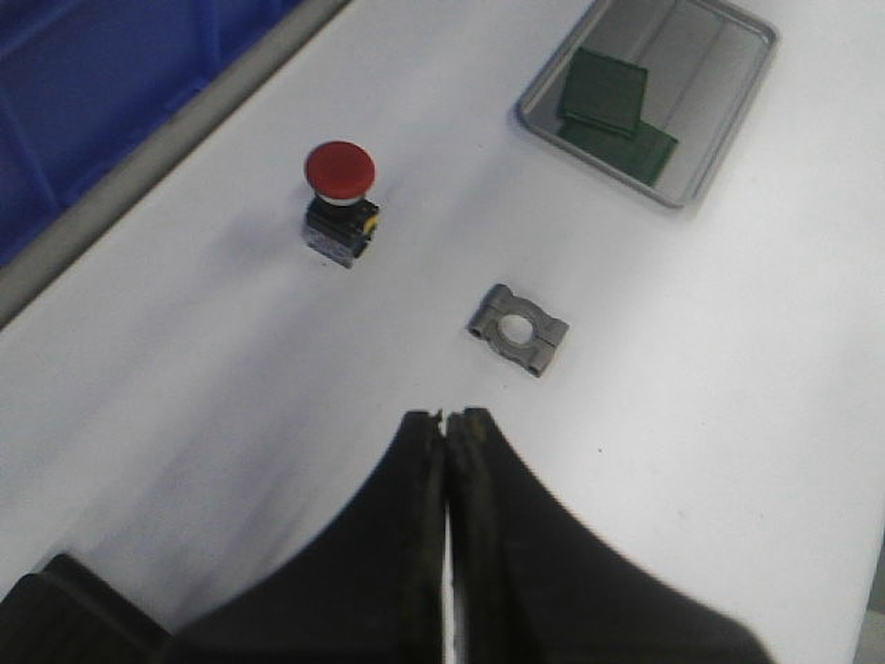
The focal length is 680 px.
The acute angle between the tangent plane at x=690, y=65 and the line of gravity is 89 deg.
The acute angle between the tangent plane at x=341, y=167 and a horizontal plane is 12 deg.
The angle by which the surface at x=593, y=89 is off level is 1 deg.
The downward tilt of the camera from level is 65 deg.
